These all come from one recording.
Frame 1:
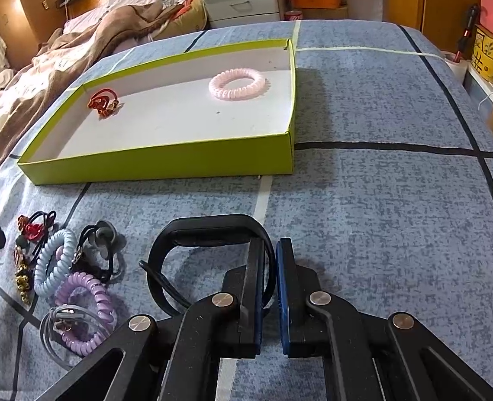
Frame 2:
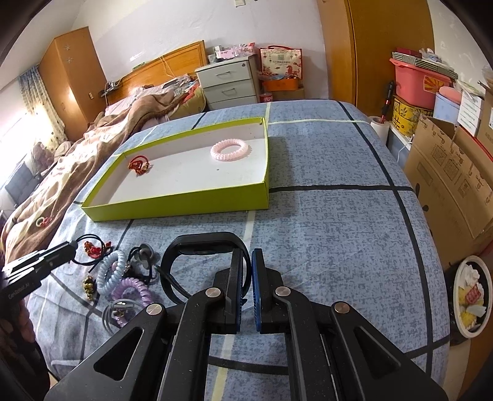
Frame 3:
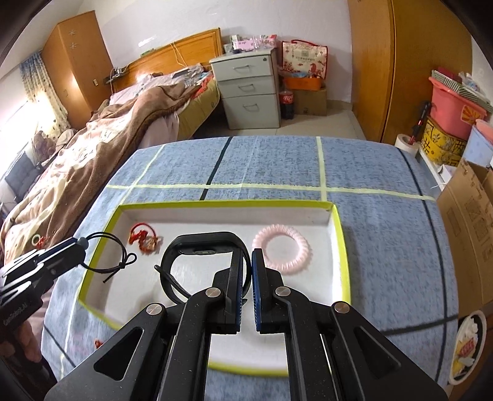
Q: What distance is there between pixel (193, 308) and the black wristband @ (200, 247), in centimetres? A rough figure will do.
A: 6 centimeters
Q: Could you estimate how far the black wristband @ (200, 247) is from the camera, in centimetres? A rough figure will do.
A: 12 centimeters
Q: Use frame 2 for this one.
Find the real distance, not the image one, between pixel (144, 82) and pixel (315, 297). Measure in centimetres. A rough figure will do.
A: 225 centimeters
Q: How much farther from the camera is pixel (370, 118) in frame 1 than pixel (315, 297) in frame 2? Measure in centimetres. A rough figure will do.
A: 6 centimeters
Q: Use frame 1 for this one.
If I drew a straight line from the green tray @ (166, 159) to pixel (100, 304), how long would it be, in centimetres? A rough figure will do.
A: 10 centimeters
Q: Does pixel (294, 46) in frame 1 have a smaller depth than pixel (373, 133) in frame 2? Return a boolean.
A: false
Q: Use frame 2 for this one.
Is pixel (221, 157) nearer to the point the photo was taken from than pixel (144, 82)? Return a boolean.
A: true
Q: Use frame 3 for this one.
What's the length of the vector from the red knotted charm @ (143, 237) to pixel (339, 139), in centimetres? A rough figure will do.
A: 33 centimeters
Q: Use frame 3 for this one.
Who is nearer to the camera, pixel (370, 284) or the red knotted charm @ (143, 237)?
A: pixel (370, 284)
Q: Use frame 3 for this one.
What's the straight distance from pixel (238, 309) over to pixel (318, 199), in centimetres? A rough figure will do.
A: 18 centimeters
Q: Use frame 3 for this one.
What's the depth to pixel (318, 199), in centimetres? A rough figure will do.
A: 21 centimeters
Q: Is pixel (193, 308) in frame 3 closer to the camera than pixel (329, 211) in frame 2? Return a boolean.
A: true
